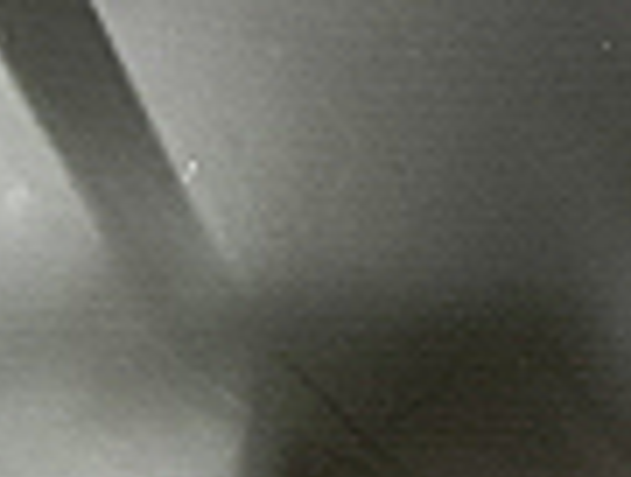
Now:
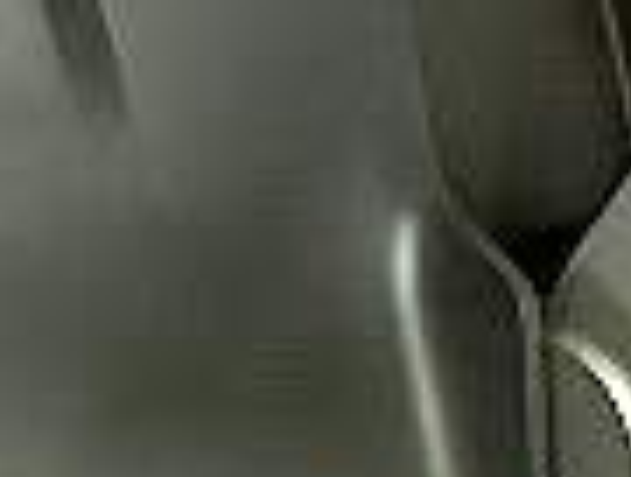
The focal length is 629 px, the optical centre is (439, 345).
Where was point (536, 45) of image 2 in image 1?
out of view
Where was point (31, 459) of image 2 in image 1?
out of view
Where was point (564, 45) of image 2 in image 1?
out of view
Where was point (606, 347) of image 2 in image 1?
out of view
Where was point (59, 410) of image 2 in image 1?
out of view
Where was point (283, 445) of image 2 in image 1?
out of view
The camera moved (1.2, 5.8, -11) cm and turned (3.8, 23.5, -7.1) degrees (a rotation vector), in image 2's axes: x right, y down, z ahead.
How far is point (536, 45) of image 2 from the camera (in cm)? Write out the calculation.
Match in image 1: out of view, so can't triangulate
Depth by eye ≈ 35.1 cm
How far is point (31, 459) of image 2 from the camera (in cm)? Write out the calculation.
Match in image 1: out of view, so can't triangulate
Depth by eye ≈ 19.4 cm
